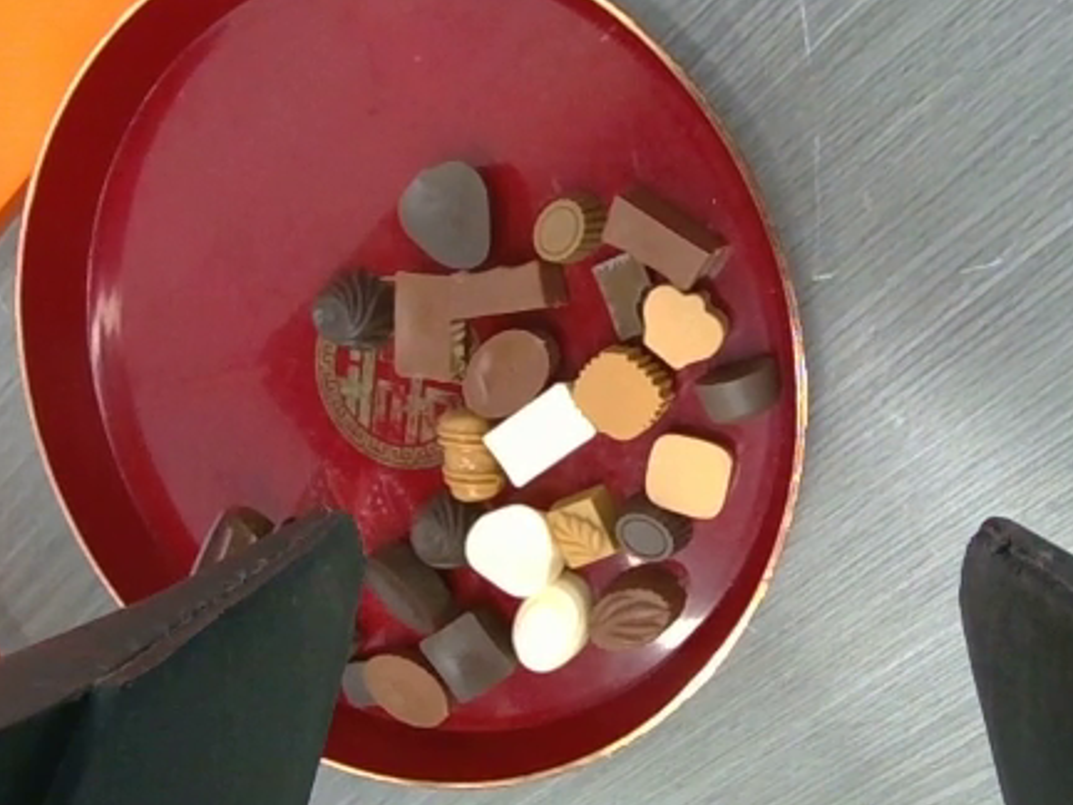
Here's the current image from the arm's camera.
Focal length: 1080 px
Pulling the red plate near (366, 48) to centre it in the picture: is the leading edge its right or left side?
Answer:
right
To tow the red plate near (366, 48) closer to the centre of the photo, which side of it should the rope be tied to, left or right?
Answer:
right
